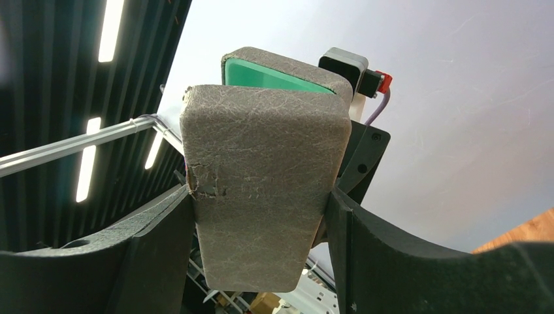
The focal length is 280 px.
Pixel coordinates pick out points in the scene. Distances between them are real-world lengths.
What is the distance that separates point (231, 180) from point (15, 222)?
3.840 metres

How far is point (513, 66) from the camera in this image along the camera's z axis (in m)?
0.503

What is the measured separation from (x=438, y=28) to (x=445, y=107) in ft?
0.512

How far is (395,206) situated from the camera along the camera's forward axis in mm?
704

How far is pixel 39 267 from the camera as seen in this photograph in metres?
0.046

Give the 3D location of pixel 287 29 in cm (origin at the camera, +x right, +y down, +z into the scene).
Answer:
(3.0, -30.2, 67.0)

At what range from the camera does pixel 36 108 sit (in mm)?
2316

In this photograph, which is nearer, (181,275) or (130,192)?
(181,275)

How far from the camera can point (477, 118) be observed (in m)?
0.556

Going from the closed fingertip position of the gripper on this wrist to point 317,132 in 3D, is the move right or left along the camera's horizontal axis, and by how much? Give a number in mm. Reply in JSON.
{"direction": "right", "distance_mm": 23}

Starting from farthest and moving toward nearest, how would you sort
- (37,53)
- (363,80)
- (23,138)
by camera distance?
(23,138)
(37,53)
(363,80)

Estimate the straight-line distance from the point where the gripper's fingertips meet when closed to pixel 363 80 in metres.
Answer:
0.170

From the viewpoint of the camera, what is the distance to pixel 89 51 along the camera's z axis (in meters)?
2.385

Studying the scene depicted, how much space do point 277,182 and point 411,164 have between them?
2.010ft

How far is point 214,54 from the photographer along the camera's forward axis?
794mm

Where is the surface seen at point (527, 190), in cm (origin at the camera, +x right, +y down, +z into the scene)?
(50.7, 6.9, 55.7)

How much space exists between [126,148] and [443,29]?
3672 mm

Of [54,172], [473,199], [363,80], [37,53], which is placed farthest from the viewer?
[54,172]

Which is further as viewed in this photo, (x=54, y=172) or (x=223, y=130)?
(x=54, y=172)

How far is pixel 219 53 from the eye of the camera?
78.6 cm

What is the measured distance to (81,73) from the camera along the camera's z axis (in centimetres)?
245.3

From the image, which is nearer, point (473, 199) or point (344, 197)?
point (344, 197)

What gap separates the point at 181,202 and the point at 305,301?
0.468 m

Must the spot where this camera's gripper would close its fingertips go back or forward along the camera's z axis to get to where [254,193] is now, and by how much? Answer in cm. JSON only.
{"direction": "back", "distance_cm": 2.2}

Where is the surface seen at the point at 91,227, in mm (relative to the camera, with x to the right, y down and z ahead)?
(-2512, 997, 3824)

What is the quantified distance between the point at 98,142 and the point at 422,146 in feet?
2.988

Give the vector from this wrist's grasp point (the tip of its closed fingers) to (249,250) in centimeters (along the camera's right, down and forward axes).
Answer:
(-0.8, 3.2, 0.4)
